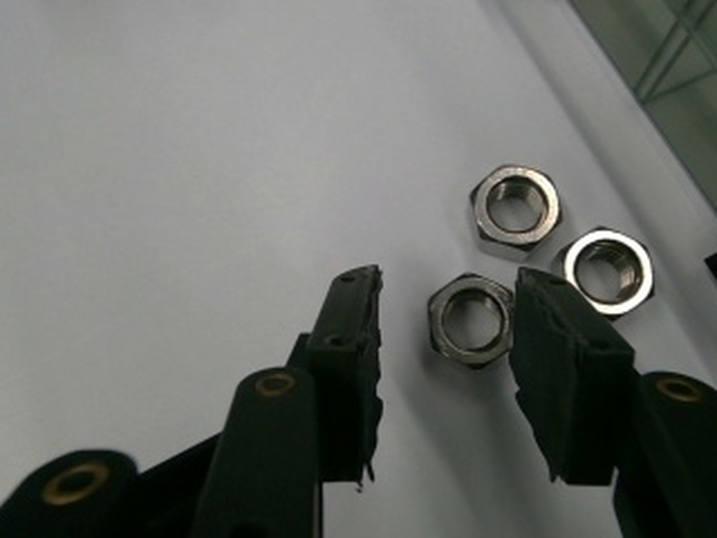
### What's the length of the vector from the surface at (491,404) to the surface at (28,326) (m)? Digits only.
0.127

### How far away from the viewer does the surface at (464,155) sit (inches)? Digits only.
5.2

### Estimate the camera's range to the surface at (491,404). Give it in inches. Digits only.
4.5

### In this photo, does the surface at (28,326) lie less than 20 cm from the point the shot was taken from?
yes

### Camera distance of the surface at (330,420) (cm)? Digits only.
7.2

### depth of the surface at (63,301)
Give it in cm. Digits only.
14.2

